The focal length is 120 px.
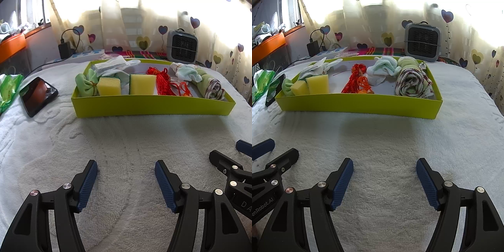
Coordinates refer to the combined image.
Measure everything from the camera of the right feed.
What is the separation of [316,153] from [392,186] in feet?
0.316

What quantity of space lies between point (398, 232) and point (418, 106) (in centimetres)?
14.0

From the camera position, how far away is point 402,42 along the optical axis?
16.21 inches

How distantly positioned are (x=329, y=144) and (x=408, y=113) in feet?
0.356

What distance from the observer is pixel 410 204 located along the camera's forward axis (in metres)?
0.091

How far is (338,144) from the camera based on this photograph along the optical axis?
138mm

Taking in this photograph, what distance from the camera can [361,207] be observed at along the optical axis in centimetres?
9.1

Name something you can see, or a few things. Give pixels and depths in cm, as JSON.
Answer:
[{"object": "small grey heater", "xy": [422, 41], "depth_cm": 28.5}, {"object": "lime-green tray", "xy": [355, 105], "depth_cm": 15.4}, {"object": "rolled patterned towel", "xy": [411, 83], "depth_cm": 15.4}]

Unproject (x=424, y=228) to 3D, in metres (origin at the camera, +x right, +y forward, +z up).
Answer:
(0.041, 0.073, -0.094)

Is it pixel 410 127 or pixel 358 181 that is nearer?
pixel 358 181

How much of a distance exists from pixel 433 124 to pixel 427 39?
0.996 ft

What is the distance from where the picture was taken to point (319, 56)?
382 mm

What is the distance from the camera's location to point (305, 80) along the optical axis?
0.175 metres

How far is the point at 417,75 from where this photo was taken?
142mm

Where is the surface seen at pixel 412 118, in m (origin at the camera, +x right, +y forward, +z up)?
(0.047, 0.158, 0.011)

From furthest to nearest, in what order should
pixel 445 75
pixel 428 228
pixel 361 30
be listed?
pixel 361 30, pixel 445 75, pixel 428 228

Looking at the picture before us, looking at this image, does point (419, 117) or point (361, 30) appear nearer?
point (419, 117)

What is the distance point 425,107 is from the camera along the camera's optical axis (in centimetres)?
13.9
